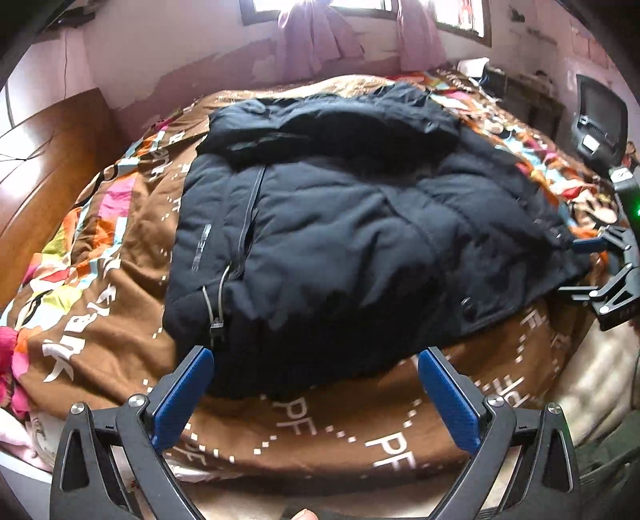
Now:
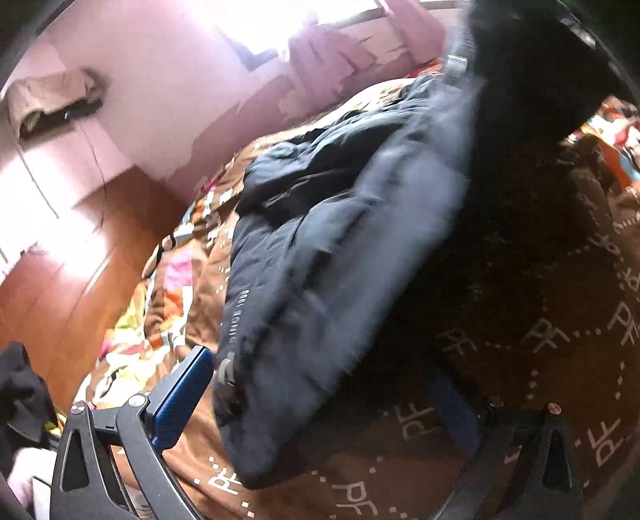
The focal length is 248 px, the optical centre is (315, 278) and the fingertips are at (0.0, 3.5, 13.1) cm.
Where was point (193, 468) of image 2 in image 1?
[128, 388]
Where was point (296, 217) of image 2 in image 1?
[256, 167]
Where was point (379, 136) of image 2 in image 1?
[353, 121]
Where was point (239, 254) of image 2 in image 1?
[194, 187]
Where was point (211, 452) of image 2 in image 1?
[147, 375]
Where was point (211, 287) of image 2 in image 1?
[155, 215]
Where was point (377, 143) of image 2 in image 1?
[350, 126]
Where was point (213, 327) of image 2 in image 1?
[152, 253]
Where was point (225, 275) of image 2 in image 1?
[172, 204]
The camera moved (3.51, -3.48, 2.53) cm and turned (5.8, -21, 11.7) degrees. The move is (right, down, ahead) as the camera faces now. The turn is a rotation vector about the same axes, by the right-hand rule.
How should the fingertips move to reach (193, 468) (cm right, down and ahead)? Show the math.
Match in image 1: (128, 388)
Lens distortion: significant, but it mostly cancels in the depth
Corrected for the turn = (128, 388) rotated by (-5.8, 21, -11.7) degrees = (262, 422)
Shift in x = 262 − 193 = 69 px
Pixels from centre = 262 − 315 = -53 px
Depth = (focal length × move right − pixels from centre × move ahead) ÷ shift = (248 × 3.51 − (-53) × 2.53) ÷ 69 = (870.48 − (-134.09)) ÷ 69 = 1004.57 ÷ 69 = 14.6 cm
Right of the camera ≈ -10.6 cm
Down from the camera ≈ 16.5 cm
Offset = (right, down, depth) − fingertips = (-10.6, 16.5, 14.6) − (0.0, 3.5, 13.1) = (-10.6, 13.0, 1.5) cm
Would the fingertips close on that exact spot? no
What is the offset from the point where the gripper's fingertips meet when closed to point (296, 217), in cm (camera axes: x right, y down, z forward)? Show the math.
Match in image 1: (256, 167)
Lens distortion: too large to triangulate
Depth by eye ≈ 29.1 cm
Right of the camera ≈ -2.3 cm
Down from the camera ≈ -7.3 cm
Offset = (right, down, depth) − fingertips = (-2.3, -7.3, 29.1) − (0.0, 3.5, 13.1) = (-2.3, -10.8, 16.0) cm
Would the fingertips close on that exact spot? no
